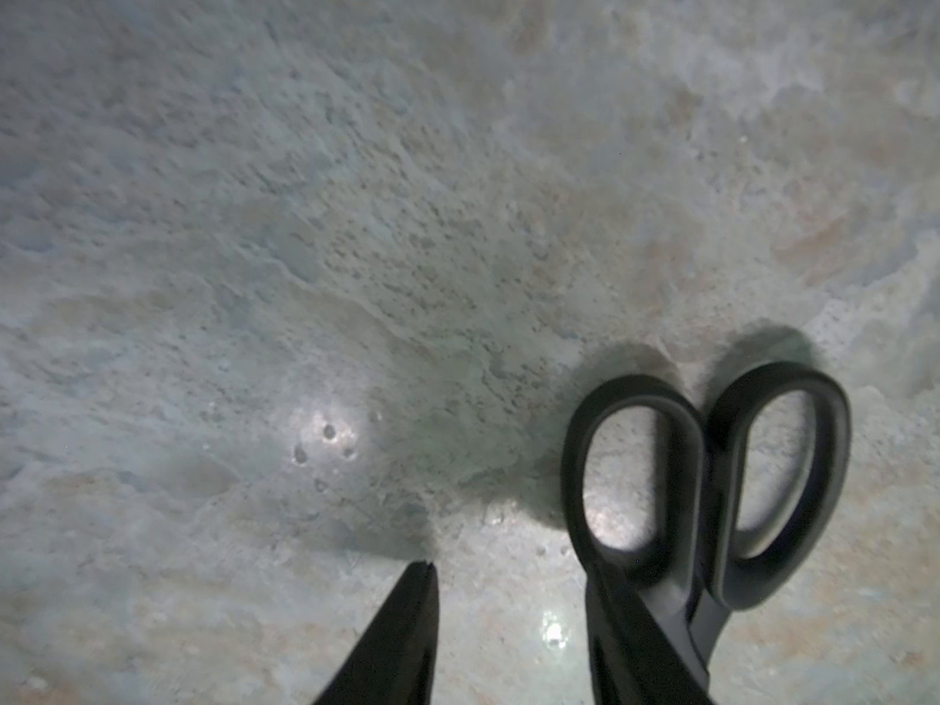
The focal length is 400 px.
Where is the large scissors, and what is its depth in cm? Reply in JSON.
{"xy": [666, 591], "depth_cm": 11.2}
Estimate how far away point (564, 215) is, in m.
0.085
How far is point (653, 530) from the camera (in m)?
0.112
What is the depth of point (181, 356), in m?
0.085
